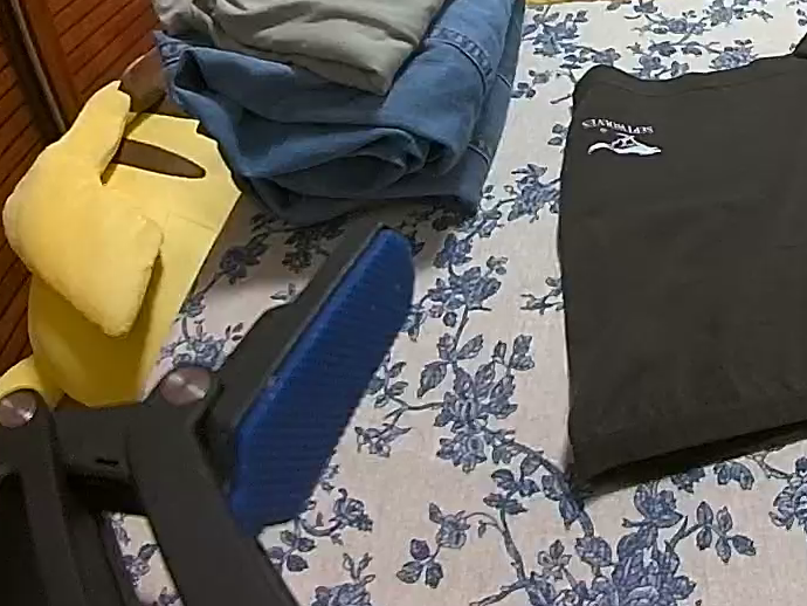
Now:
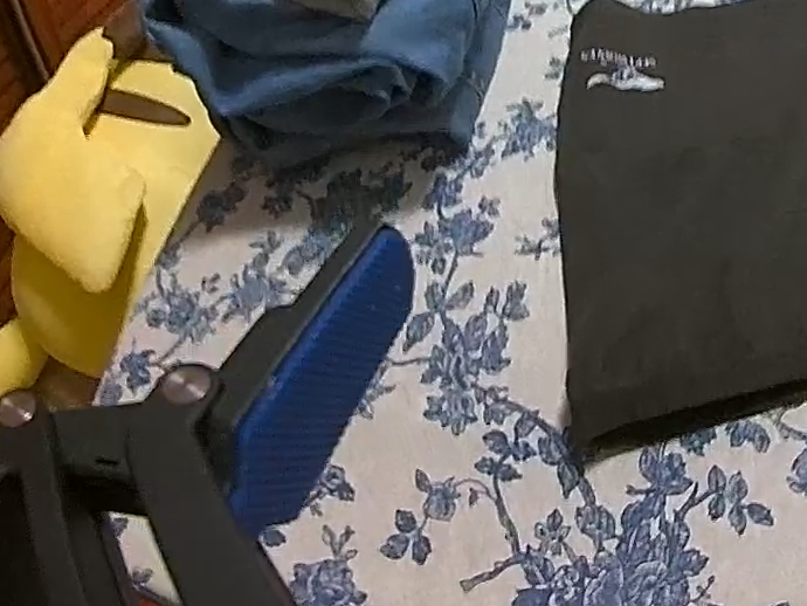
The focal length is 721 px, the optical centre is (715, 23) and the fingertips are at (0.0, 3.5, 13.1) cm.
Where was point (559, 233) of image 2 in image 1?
[562, 290]
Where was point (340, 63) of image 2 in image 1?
[357, 132]
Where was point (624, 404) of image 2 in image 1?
[621, 445]
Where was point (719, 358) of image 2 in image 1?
[709, 405]
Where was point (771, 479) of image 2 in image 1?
[755, 513]
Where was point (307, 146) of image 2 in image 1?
[325, 207]
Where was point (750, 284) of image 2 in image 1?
[738, 338]
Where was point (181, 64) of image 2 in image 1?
[207, 129]
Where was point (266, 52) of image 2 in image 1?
[286, 118]
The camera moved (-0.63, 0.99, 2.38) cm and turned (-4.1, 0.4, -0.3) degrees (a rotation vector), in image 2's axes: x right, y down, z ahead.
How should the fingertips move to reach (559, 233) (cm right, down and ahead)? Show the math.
Same point in image 1: (562, 290)
Lens distortion: too large to triangulate
Depth by eye: about 28.7 cm
Right of the camera: about -6.5 cm
Down from the camera: about 8.8 cm
From the fingertips = (right, down, depth) - fingertips = (-6.5, 8.8, 28.7) - (0.0, 3.5, 13.1) = (-6.5, 5.3, 15.6) cm
Between the fingers? no
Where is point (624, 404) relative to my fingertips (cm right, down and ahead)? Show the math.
Same point in image 1: (621, 445)
Lens distortion: too large to triangulate
Depth by eye: about 20.5 cm
Right of the camera: about -2.9 cm
Down from the camera: about 12.1 cm
From the fingertips = (right, down, depth) - fingertips = (-2.9, 12.1, 20.5) - (0.0, 3.5, 13.1) = (-2.9, 8.6, 7.4) cm
Between the fingers? no
